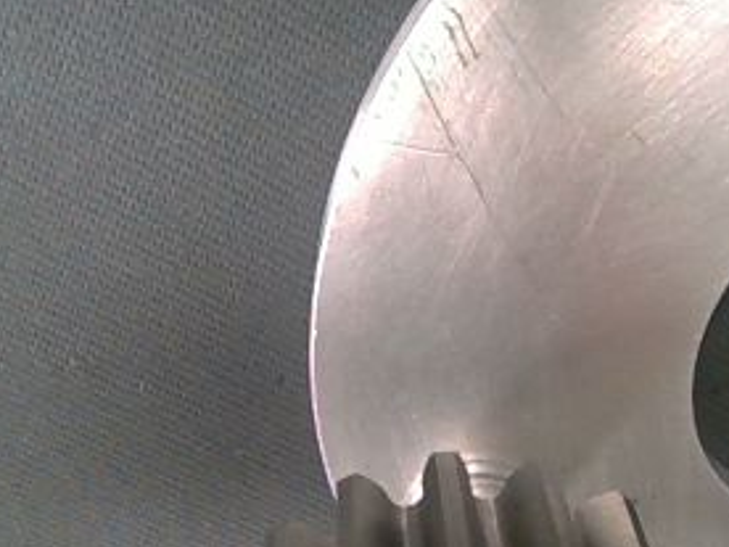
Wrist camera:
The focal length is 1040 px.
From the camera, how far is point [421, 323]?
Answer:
The camera is 115 mm from point [421, 323].
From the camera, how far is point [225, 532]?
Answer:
The camera is 135 mm from point [225, 532].
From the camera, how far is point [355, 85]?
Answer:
The camera is 111 mm from point [355, 85].
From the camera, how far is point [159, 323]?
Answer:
The camera is 122 mm from point [159, 323].
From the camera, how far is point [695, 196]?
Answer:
The camera is 109 mm from point [695, 196].
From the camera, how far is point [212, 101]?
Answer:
The camera is 111 mm from point [212, 101].
